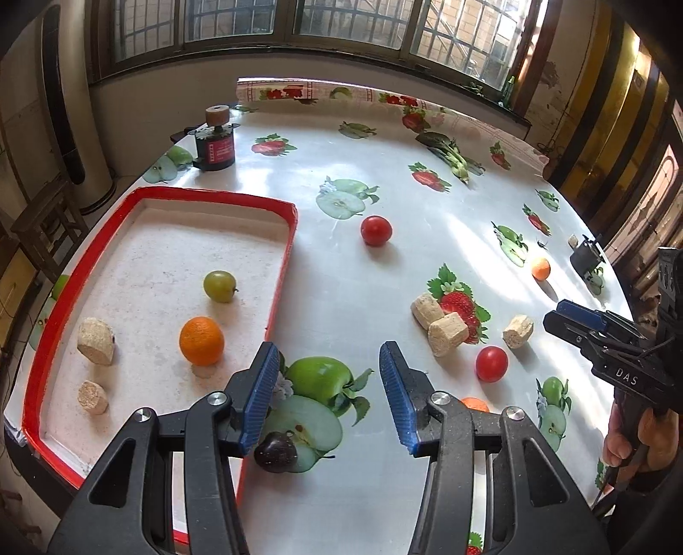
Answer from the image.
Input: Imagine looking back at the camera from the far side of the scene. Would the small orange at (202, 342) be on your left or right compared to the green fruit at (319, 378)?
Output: right
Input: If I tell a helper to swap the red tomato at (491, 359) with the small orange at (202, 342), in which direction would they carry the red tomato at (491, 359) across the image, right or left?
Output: left
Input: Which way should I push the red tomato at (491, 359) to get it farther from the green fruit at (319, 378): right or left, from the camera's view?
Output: right
